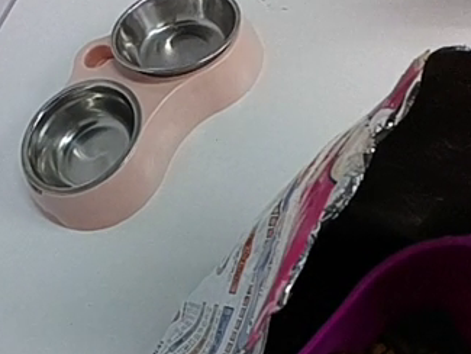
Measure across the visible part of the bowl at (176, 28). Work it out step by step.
True size ≈ 13.9 cm
Opposite edges: (113, 51), (239, 9)
Apparent size = √((239 - 113)² + (51 - 9)²) = 133 px
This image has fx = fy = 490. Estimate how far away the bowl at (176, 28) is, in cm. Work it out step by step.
Distance from the camera = focal length · true size / apparent size = 490 · 13.9 / 133 = 51.2 cm
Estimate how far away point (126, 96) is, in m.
0.481
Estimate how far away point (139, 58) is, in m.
0.511
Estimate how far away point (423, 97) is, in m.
0.125
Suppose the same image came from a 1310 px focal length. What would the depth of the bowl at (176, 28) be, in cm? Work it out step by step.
Distance from the camera = focal length · true size / apparent size = 1310 · 13.9 / 133 = 136.9 cm
